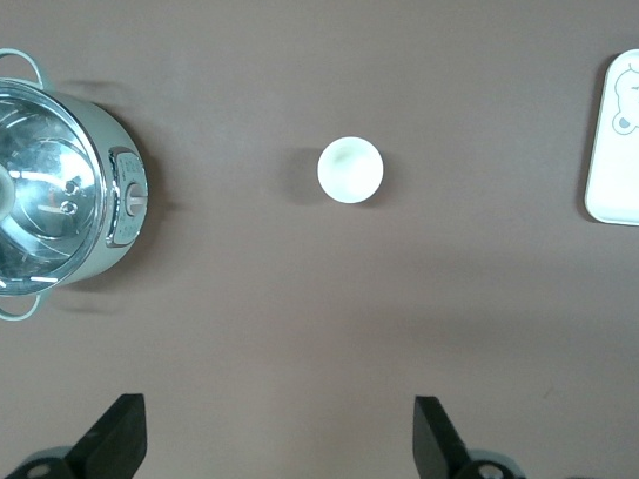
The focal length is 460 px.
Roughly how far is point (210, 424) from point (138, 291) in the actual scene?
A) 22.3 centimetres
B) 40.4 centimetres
A) 22.3 centimetres
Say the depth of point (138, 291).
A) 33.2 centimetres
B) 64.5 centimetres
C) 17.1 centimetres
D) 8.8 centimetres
B) 64.5 centimetres
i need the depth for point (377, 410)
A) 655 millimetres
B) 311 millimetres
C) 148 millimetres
A) 655 millimetres
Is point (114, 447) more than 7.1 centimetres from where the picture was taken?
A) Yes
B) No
A) Yes
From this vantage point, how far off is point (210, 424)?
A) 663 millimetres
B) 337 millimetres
A) 663 millimetres
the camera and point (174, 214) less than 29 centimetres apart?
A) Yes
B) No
B) No
